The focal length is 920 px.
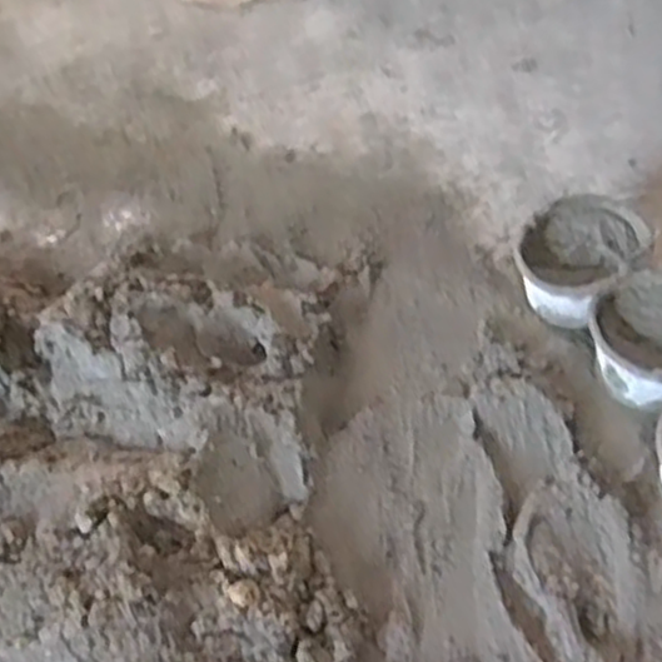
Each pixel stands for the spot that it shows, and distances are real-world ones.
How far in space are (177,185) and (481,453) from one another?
0.882m

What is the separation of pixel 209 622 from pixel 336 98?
4.214 feet

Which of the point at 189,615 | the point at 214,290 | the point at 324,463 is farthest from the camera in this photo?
the point at 214,290

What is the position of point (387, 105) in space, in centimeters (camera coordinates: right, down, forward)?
(13.1, -52.0, 213.7)

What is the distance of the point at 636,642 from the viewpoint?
140.0 cm

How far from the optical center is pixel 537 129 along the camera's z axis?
2.080 metres

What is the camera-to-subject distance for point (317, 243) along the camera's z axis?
6.180ft

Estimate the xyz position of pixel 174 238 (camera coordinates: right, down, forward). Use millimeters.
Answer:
(-320, -188, 1891)

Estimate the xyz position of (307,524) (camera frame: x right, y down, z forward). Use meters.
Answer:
(-0.039, 0.319, 1.494)

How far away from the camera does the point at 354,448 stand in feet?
5.240

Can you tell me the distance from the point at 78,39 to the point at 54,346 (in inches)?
36.33

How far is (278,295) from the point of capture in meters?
1.753

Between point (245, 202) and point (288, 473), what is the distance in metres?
0.678

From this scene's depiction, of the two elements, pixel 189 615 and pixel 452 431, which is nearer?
pixel 189 615

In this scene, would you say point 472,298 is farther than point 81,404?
Yes

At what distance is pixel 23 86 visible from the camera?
216.1cm

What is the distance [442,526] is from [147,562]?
48.7 cm

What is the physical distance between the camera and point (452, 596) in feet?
4.775

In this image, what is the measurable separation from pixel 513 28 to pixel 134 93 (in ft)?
3.065

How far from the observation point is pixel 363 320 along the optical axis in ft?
5.812

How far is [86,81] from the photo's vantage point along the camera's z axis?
2163 mm

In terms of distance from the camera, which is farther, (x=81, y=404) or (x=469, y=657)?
(x=81, y=404)

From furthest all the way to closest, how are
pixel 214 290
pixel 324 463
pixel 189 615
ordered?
pixel 214 290 > pixel 324 463 > pixel 189 615
